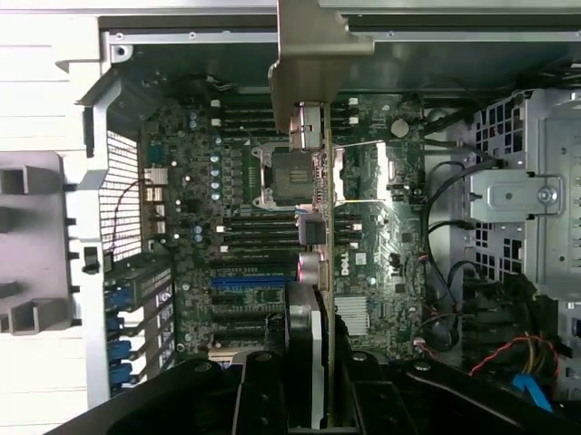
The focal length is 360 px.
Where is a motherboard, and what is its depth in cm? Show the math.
Position in the image: (232, 197)
Edge pixels: (151, 226), (420, 225)
Size in the image = sqrt((420 - 151)^2 + (226 - 225)^2) = 269 px
True size: about 29.6 cm
Depth = focal length * true size / size in the image = 360 * 29.6 / 269 = 39.6 cm
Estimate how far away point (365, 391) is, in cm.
8.6
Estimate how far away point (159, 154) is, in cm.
38.6
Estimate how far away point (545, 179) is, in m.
0.32
